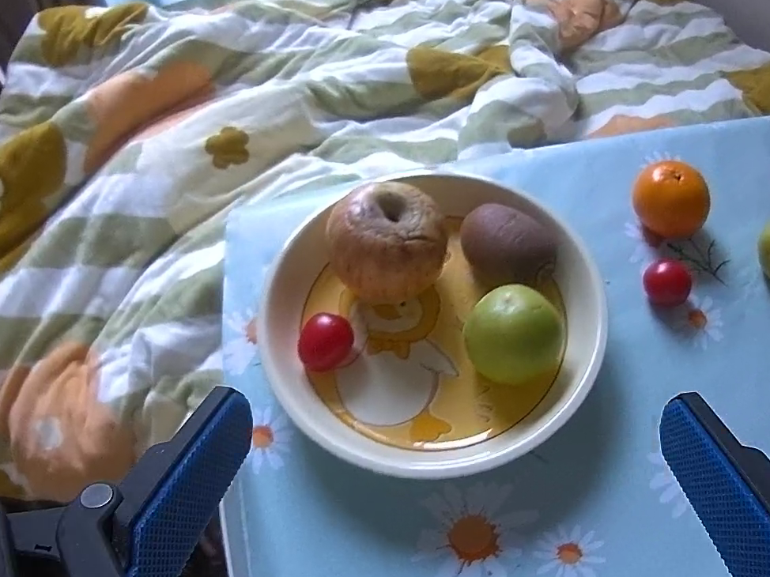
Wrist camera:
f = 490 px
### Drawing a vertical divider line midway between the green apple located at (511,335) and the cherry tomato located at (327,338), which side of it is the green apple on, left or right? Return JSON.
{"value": "right"}

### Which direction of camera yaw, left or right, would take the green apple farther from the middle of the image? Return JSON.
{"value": "left"}

